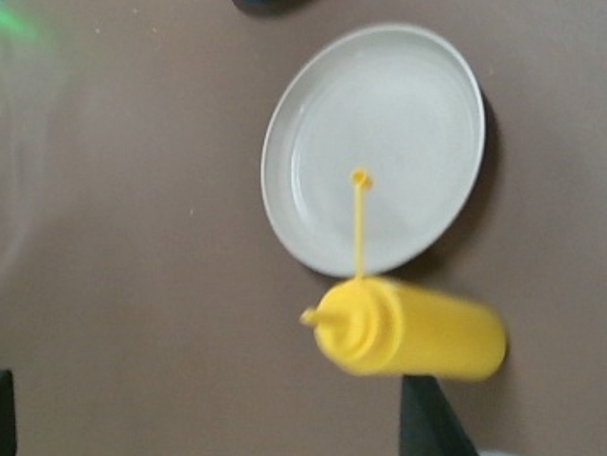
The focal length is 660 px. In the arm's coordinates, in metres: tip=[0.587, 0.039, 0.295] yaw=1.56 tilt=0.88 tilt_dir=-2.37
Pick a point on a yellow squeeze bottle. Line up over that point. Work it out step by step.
Yellow squeeze bottle: pixel (375, 323)
Going straight down, the gripper lands at: (581, 429)
Offset right in the picture ≈ -0.038 m
Offset up in the picture ≈ 0.044 m
Picture right, in the arm's axes = (cos(yaw), sin(yaw)) = (cos(1.56), sin(1.56)) = (0.011, 1.000)
Picture up, in the arm's axes = (-sin(yaw), cos(yaw)) = (-1.000, 0.011)
Move = offset right × picture right + offset up × picture up = -0.038 × (0.011, 1.000) + 0.044 × (-1.000, 0.011) = (-0.044, -0.038) m
New position = tip + move = (0.587, 0.039) + (-0.044, -0.038) = (0.543, 0.001) m
Distance to move = √((-0.044)² + (-0.038)²) = 0.058 m
Lined up to begin with (within 0.02 m)? 0.058 ≥ 0.02, so no
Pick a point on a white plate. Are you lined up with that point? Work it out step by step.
White plate: pixel (386, 101)
Going straight down, the gripper lands at: (581, 429)
Offset right in the picture ≈ -0.091 m
Offset up in the picture ≈ 0.244 m
Picture right, in the arm's axes = (cos(yaw), sin(yaw)) = (cos(1.56), sin(1.56)) = (0.011, 1.000)
Picture up, in the arm's axes = (-sin(yaw), cos(yaw)) = (-1.000, 0.011)
Move = offset right × picture right + offset up × picture up = -0.091 × (0.011, 1.000) + 0.244 × (-1.000, 0.011) = (-0.245, -0.088) m
New position = tip + move = (0.587, 0.039) + (-0.245, -0.088) = (0.342, -0.049) m
Distance to move = √((-0.245)² + (-0.088)²) = 0.260 m
Lined up (within 0.02 m)? 0.260 ≥ 0.02, so no
